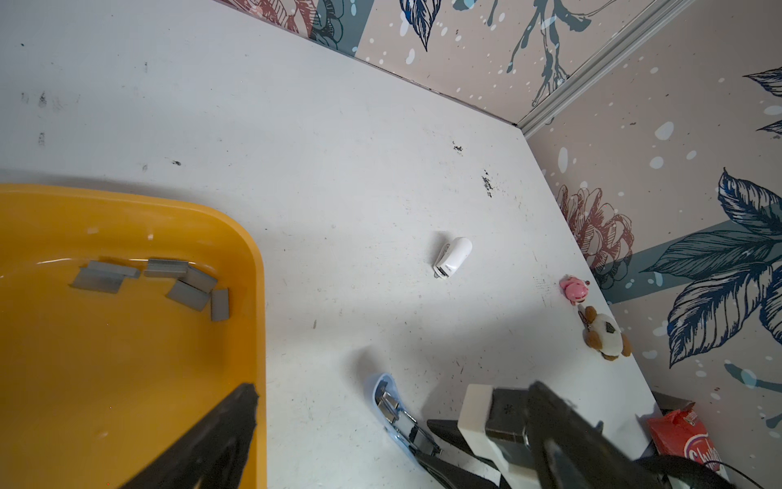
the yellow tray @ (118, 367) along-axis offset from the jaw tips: 7 centimetres
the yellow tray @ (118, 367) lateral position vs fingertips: 18 centimetres left
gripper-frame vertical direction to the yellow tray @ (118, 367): down
